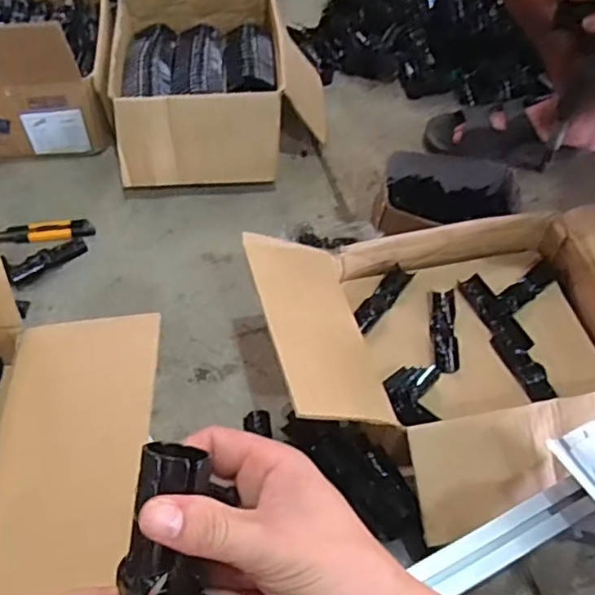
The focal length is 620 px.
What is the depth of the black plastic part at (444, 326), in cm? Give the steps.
Edge pixels: (440, 291), (446, 373)
Actual span: about 10.8 cm
Span in pixels = sqrt((446 - 440)^2 + (373 - 291)^2) = 82 px
Depth = focal length * actual span / span in pixels = 620 * 10.8 / 82 = 81.7 cm
